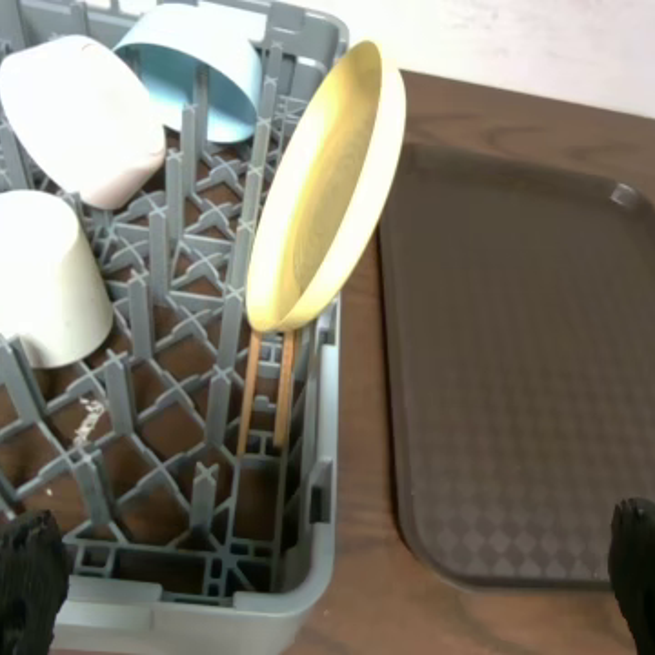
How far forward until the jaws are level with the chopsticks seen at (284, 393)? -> 26.0 cm.
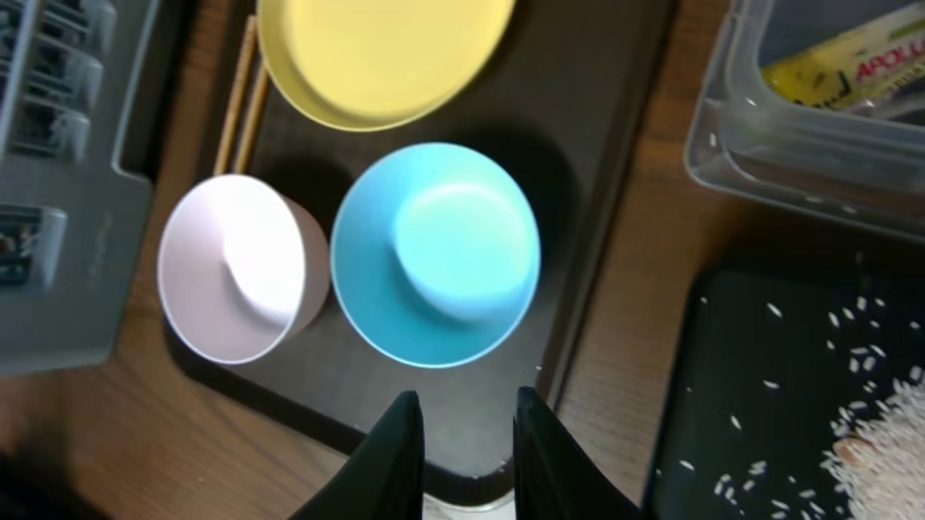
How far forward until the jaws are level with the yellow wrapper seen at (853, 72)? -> 15.2 cm.
